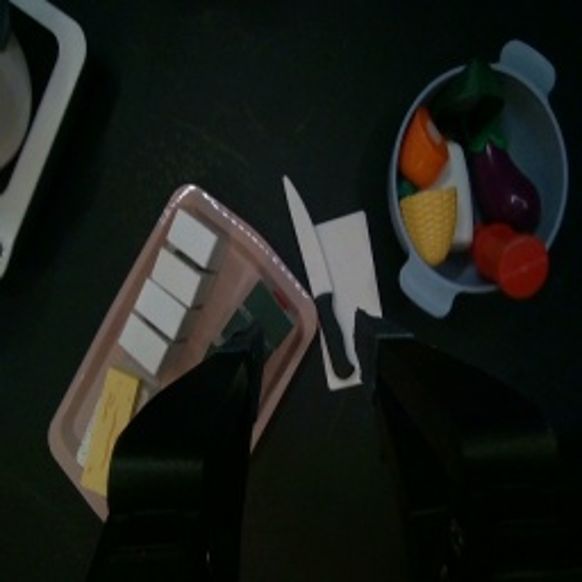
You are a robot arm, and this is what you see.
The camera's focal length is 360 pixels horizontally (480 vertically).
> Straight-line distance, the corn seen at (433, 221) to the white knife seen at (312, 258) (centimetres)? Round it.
10 centimetres
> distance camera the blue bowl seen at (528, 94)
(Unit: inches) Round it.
10 inches
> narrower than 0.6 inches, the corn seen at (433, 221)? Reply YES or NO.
NO
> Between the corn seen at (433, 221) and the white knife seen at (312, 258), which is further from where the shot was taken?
the white knife
